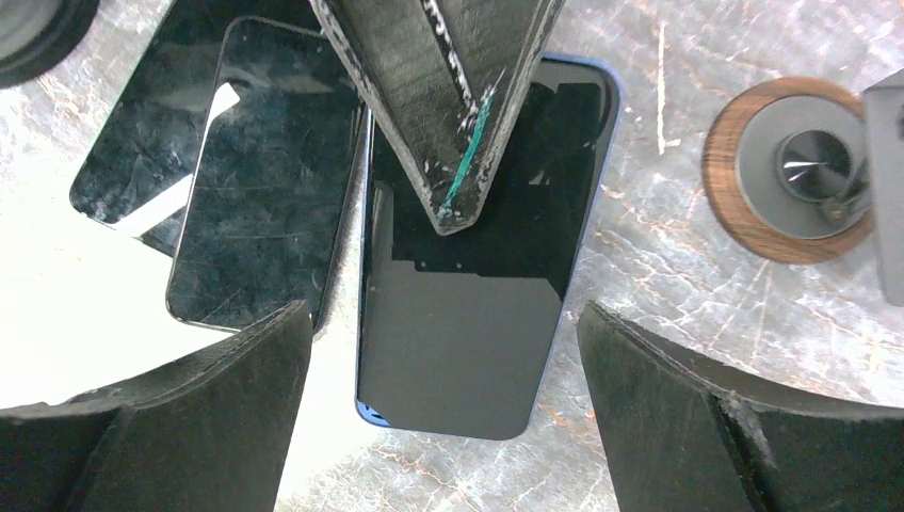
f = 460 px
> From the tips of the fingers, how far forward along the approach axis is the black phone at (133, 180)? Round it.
about 8 cm
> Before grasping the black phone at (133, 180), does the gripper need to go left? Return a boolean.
true
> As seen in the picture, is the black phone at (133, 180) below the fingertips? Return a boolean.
false
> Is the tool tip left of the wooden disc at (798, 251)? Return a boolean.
true
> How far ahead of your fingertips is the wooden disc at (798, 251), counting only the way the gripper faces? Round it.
about 6 cm
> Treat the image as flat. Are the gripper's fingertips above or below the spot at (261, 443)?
above
